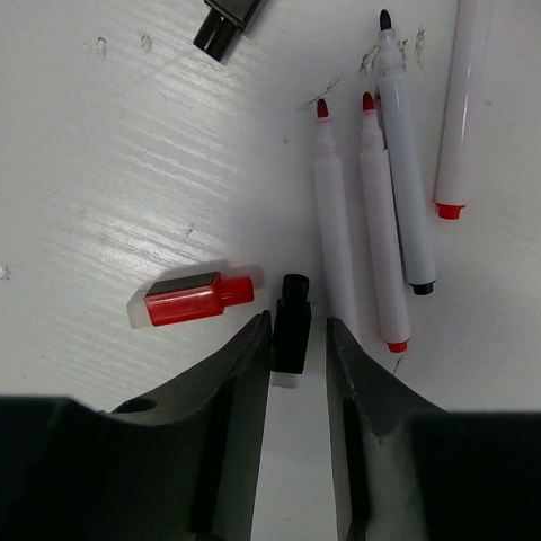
Would the gripper be moving away from the black cap located at (216, 34) if it traveled left?
a) Yes b) No
Answer: b
Gripper needs to line up with the red cap located at (446, 211). Right or left?
a) left b) right
Answer: b
In the image, to move the red cap located at (446, 211) to the black cap located at (216, 34), is the direction down or up?
a) down b) up
Answer: b
